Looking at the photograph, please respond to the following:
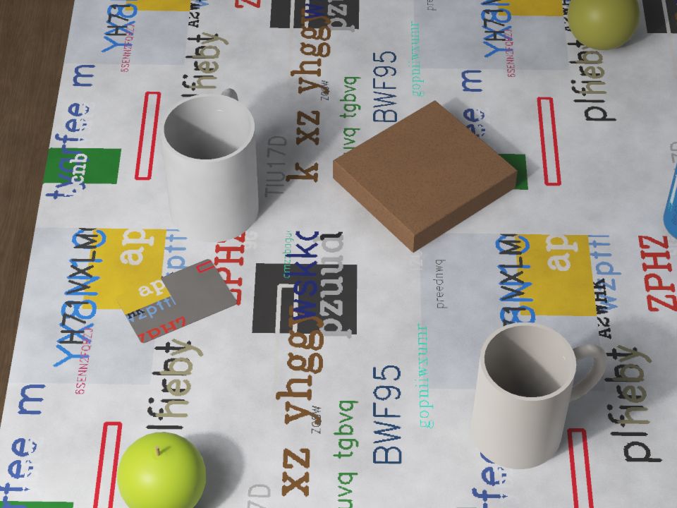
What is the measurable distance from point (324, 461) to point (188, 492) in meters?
0.118

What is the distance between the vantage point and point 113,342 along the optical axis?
1.277 metres

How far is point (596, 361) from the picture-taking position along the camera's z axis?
119.6 cm

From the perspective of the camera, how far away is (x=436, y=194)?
1346 mm

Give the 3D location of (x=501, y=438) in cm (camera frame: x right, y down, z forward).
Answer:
(12.1, 13.7, 117.9)

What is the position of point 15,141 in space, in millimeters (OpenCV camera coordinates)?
(-528, -184, 2596)

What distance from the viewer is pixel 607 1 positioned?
144.8 centimetres

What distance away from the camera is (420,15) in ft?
4.992

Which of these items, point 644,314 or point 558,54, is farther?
point 558,54

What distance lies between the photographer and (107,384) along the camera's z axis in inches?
49.27

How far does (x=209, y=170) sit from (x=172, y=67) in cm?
23.4

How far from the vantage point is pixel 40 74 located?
2694 millimetres

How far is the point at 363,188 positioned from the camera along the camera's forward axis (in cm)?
135.1

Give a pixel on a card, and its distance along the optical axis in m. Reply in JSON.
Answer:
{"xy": [175, 300], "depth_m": 1.303}

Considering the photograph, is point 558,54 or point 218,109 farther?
point 558,54

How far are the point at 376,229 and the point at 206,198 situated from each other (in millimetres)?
152

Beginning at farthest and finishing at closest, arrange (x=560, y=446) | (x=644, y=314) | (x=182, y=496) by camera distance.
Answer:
(x=644, y=314), (x=560, y=446), (x=182, y=496)

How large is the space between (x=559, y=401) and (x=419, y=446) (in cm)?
12.7

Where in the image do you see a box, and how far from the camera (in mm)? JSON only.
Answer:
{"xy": [424, 175], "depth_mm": 1360}
